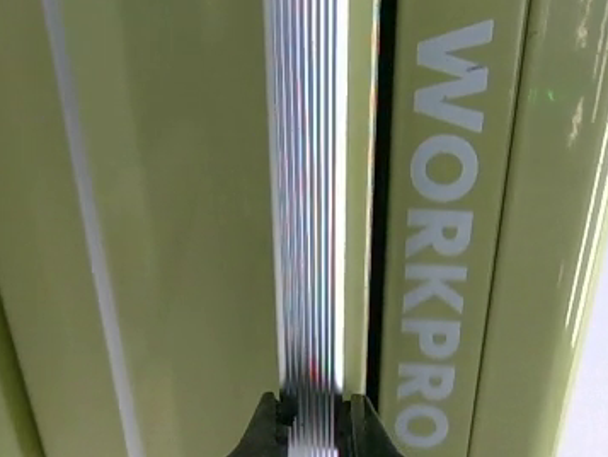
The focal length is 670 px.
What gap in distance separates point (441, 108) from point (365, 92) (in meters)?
0.048

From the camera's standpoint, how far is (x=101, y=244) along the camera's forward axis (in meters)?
0.192

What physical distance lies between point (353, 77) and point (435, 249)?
73 mm

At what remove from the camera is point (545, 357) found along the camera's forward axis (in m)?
0.191

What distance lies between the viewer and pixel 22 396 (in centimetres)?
23.0

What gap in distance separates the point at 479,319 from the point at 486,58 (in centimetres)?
7.1

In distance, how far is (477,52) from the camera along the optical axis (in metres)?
0.158

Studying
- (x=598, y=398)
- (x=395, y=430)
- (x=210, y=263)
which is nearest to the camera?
(x=210, y=263)

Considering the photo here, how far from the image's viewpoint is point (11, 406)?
0.743 feet

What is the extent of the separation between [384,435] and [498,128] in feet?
0.283

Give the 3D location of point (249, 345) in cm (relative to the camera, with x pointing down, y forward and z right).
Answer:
(3.3, 19.0, -1.6)

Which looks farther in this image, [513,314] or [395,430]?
[395,430]

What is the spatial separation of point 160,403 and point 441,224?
0.350 ft

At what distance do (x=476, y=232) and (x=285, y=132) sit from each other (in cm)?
7.7

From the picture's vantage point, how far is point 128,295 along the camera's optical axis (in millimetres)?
198

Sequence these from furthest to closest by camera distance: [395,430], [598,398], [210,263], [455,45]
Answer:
[598,398] → [395,430] → [210,263] → [455,45]

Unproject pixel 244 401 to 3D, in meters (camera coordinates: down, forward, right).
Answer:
(0.052, 0.197, -0.018)

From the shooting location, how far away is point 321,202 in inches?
4.89

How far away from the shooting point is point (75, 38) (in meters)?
0.166

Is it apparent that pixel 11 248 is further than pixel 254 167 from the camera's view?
Yes

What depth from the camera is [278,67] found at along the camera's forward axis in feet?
0.377

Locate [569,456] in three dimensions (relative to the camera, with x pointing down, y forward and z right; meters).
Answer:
(0.223, 0.630, 0.261)

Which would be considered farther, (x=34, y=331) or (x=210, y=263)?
(x=34, y=331)
